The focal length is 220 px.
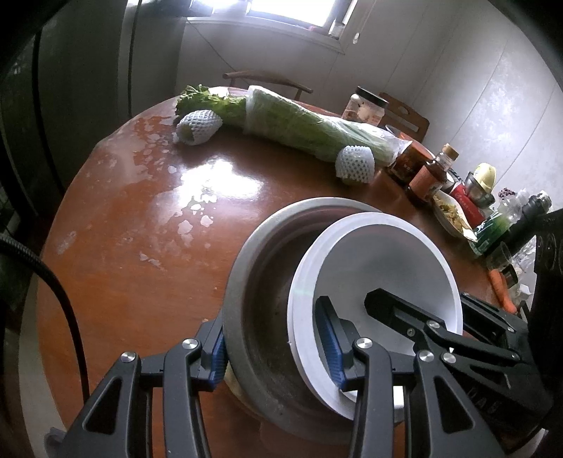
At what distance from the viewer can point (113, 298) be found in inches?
5.51

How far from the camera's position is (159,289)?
0.160 metres

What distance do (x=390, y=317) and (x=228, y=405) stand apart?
129 mm

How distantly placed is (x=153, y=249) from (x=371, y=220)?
7.14 inches

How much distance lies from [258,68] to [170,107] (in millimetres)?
910

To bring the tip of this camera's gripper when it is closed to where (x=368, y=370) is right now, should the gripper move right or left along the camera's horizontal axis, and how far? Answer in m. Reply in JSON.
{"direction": "right", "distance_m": 0.032}

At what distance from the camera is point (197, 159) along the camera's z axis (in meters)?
0.267

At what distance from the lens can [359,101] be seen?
1.380ft

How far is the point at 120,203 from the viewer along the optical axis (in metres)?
0.192

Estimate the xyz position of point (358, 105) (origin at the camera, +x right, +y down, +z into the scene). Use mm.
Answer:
(197, -349, 430)

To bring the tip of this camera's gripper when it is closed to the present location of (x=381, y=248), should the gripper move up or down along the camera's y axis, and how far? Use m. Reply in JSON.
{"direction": "up", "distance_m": 0.033}

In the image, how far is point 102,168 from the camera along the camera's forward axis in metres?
0.210

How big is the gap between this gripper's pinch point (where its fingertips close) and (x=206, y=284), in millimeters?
78

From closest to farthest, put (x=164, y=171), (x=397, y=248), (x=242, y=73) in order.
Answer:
1. (x=397, y=248)
2. (x=164, y=171)
3. (x=242, y=73)

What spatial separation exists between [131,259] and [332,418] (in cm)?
19.6

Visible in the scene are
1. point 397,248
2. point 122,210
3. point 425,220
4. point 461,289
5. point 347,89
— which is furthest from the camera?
point 347,89

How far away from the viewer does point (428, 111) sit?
0.954 metres

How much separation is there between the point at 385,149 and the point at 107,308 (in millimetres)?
453

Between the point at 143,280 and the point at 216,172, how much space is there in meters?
0.166

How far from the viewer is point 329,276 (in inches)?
5.16

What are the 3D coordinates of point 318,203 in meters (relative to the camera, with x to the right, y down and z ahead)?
(0.025, -0.027, 0.133)

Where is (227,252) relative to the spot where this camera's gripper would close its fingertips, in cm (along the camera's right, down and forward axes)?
(-4.8, -2.9, 7.1)

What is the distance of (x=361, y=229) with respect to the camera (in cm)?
10.8

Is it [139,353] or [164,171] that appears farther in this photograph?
[164,171]

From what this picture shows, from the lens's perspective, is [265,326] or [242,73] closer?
[265,326]

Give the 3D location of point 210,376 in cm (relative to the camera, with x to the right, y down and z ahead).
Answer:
(-2.5, 4.8, 6.7)

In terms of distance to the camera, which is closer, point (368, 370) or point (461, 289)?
point (368, 370)
